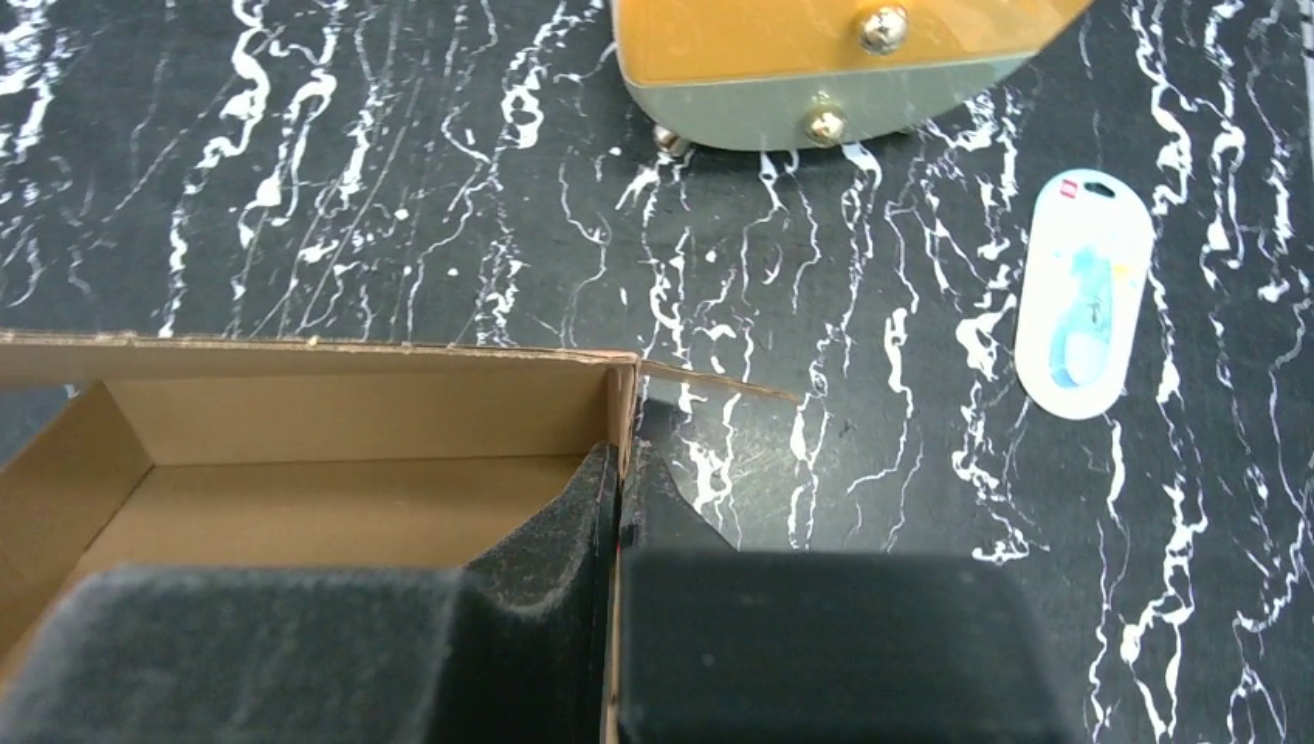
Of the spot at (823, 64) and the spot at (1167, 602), the spot at (1167, 602) is lower.
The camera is 387 mm above the tabletop.
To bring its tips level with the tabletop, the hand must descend 237 mm.
